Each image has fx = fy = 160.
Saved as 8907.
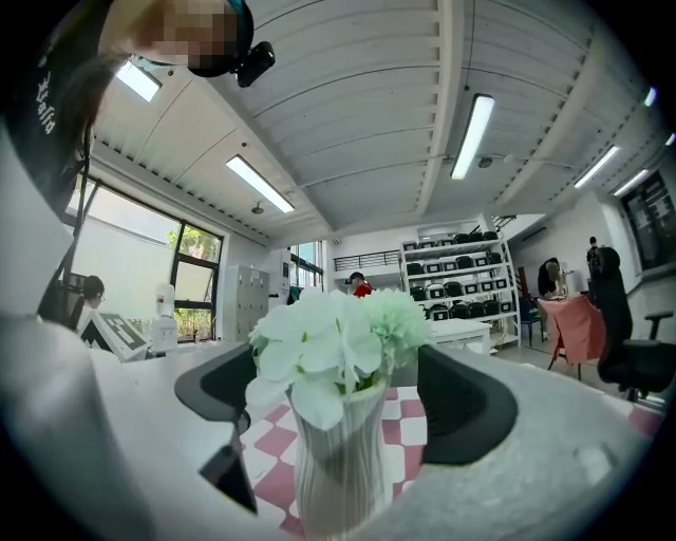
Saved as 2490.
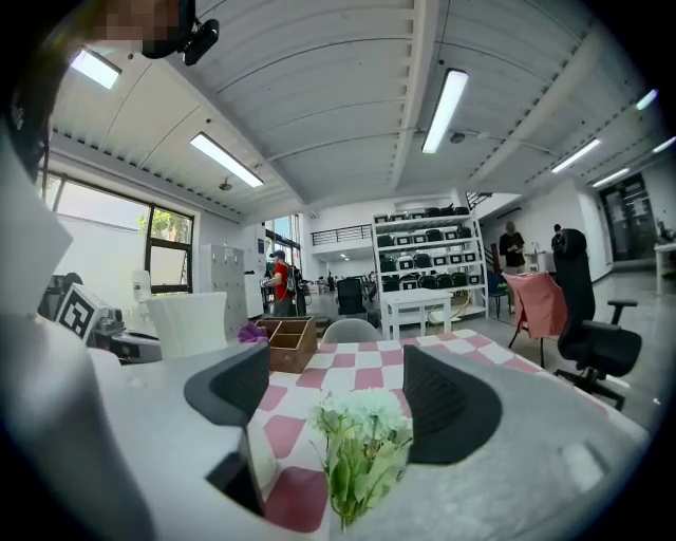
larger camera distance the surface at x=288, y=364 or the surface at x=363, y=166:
The surface at x=363, y=166.
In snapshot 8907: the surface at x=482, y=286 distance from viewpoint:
2.0 meters.
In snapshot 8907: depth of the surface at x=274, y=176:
2.1 meters.
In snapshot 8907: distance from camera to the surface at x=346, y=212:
3.2 meters.
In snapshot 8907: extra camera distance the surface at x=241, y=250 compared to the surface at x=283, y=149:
1.6 meters.
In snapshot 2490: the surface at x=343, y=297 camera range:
3.0 meters.
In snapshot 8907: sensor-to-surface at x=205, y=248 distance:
2.7 meters.
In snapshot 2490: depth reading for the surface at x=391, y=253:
2.9 meters.
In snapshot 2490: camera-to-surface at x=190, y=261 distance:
2.6 meters.
